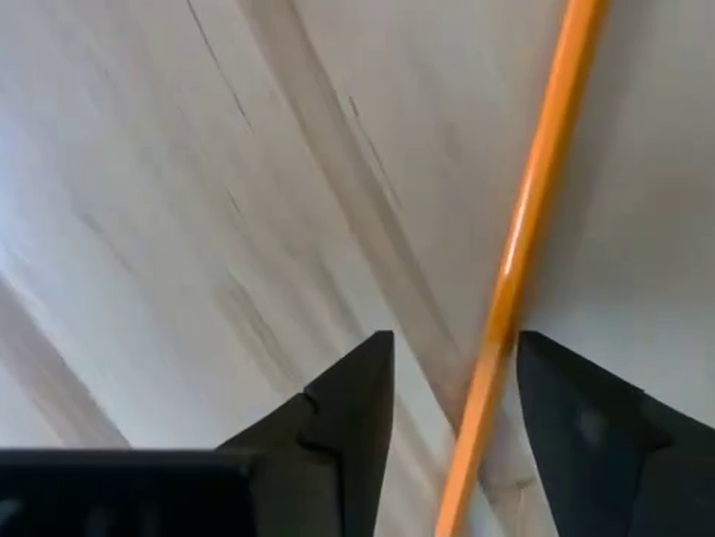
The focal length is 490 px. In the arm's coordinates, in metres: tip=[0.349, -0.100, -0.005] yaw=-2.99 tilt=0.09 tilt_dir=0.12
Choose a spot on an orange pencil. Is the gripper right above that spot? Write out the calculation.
Orange pencil: at (451, 513)
Where the gripper would land: (464, 334)
Offset right in the image ≈ -0.003 m
Offset up in the image ≈ -0.056 m
Image right, in the arm's axes = (cos(yaw), sin(yaw)) = (cos(-2.99), sin(-2.99)) = (-0.989, -0.151)
Image up, in the arm's axes = (-sin(yaw), cos(yaw)) = (0.151, -0.989)
Move = offset right × image right + offset up × image up = -0.003 × (-0.989, -0.151) + (-0.056) × (0.151, -0.989) = (-0.005, 0.056) m
New position = tip + move = (0.349, -0.100) + (-0.005, 0.056) = (0.344, -0.044) m
Length of the move = √((-0.005)² + 0.056²) = 0.056 m
Lined up (within 0.02 m)? 0.056 ≥ 0.02, so no
